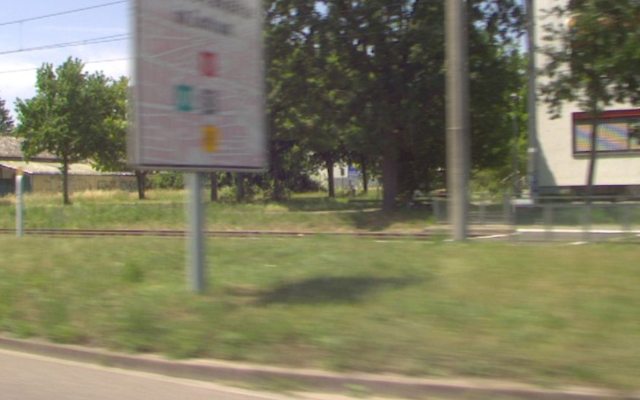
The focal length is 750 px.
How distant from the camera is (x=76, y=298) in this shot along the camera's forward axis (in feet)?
26.5

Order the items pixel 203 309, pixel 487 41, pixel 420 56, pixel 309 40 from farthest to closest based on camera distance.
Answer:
pixel 487 41, pixel 309 40, pixel 420 56, pixel 203 309

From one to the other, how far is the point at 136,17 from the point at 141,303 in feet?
9.00

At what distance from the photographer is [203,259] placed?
1173 centimetres

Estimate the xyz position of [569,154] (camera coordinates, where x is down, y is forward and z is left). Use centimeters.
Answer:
(-202, 3497, -1136)

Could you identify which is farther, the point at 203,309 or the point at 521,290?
the point at 521,290

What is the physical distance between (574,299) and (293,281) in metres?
3.29

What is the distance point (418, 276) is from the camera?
970 cm

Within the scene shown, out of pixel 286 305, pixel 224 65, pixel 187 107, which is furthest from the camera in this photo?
pixel 224 65

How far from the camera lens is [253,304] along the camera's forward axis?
7666mm

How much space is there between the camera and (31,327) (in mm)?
7414

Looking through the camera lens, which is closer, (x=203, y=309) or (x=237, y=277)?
(x=203, y=309)

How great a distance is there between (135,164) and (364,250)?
19.4 feet

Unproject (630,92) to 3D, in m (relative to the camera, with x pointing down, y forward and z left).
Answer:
(-3.41, 25.40, -10.25)

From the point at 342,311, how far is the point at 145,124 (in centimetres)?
280

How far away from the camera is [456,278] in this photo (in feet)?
30.8

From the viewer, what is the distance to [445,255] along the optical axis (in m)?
11.6

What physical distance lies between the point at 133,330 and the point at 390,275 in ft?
13.1

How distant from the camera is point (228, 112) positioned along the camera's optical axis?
9.13 meters

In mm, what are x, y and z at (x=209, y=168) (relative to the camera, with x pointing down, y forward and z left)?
(-365, 8869, 1328)

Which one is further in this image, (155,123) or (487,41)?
(487,41)

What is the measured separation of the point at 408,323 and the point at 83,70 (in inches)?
2001

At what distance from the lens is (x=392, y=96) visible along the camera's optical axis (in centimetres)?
2753
